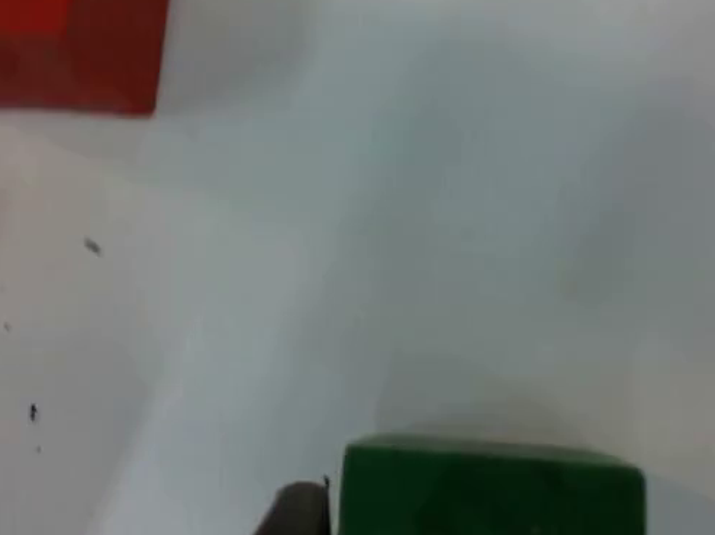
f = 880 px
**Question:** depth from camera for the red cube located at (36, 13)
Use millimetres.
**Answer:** 171 millimetres.

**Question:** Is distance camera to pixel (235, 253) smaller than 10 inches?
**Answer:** Yes

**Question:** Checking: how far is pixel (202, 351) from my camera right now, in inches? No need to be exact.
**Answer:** I'd estimate 8 inches.

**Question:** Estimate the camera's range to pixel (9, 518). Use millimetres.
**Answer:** Maybe 202 millimetres.

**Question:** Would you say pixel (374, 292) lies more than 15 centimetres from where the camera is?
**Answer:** Yes

